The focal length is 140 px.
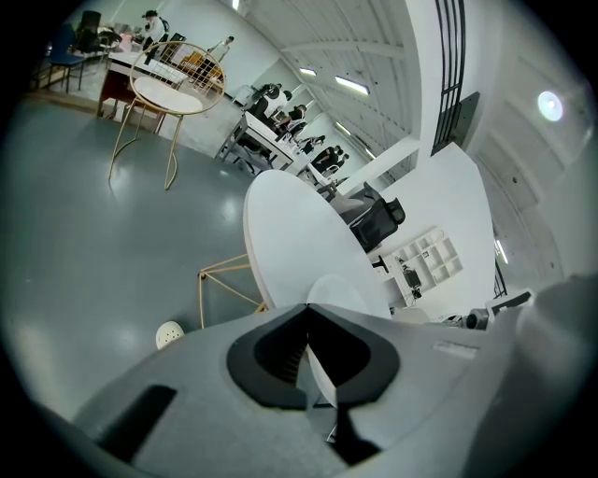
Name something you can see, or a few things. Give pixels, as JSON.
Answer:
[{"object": "plate", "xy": [340, 293]}, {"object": "small gold-legged table", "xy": [173, 93]}]

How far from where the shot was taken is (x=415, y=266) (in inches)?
94.17

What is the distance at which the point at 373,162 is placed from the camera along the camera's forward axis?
7.546 feet

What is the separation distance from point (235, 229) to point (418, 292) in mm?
3108

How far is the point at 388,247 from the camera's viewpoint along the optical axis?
2.786 m

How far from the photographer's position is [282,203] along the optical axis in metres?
0.221

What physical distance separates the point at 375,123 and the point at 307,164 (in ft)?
10.087

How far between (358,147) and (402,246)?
15.420 feet

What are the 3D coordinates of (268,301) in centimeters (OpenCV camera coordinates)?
(-3.0, 5.7, 11.3)

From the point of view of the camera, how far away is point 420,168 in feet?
8.409

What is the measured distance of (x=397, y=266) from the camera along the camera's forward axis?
8.030 feet

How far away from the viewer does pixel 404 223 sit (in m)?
2.679

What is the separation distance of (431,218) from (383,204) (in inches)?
79.84

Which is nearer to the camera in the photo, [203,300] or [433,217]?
[203,300]

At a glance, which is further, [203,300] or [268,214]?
[203,300]

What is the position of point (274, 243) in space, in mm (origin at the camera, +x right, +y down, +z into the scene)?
(-33, 9, 155)

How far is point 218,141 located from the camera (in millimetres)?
1775

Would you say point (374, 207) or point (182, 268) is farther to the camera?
point (374, 207)
